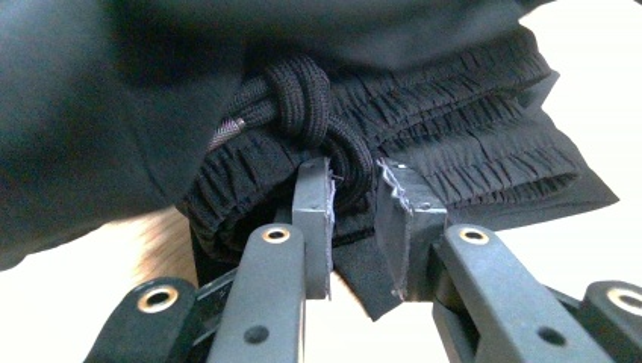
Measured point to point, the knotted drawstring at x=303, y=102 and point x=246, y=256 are 53mm apart.
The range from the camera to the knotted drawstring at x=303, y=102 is 101mm.
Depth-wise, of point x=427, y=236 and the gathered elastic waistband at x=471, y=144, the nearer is point x=427, y=236.
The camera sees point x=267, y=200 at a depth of 101mm.
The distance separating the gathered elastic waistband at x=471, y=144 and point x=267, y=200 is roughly 91mm.
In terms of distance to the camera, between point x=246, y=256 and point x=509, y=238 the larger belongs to point x=509, y=238.
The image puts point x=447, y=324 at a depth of 70mm.
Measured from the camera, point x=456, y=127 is 143mm away.
